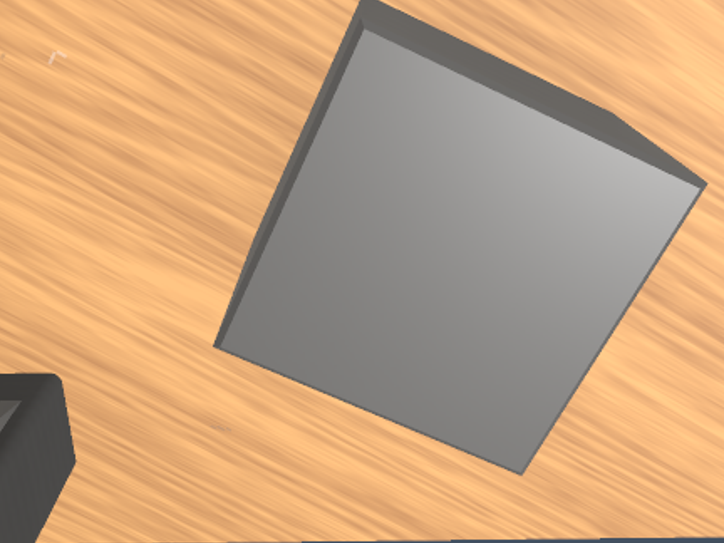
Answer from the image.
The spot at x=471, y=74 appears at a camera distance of 104 mm.
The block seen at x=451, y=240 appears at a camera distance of 111 mm.
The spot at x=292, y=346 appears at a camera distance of 116 mm.
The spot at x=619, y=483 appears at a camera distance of 180 mm.
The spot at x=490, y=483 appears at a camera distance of 180 mm.
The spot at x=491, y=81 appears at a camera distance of 104 mm.
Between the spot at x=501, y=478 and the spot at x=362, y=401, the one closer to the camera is the spot at x=362, y=401.
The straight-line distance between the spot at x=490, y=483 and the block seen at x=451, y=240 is 85 mm.
